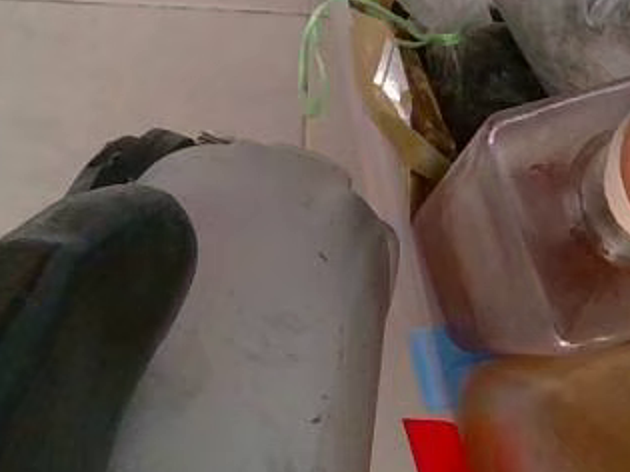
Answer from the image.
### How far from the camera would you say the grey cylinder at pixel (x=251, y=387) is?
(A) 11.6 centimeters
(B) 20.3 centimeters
A

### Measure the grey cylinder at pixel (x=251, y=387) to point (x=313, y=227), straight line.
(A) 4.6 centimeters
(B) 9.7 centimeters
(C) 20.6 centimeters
A

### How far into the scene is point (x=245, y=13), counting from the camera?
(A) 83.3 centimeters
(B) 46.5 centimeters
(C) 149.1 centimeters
B

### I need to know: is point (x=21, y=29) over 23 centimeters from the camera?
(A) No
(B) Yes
B

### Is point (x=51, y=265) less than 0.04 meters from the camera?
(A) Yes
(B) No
B

